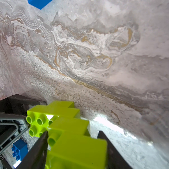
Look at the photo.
With the gripper as reference, the blue brick at (19, 149) sits to the left.
The z-distance from the camera to the blue brick at (19, 149) is 22.2 centimetres.
In the gripper's camera frame, the direction toward the blue brick at (19, 149) is down.
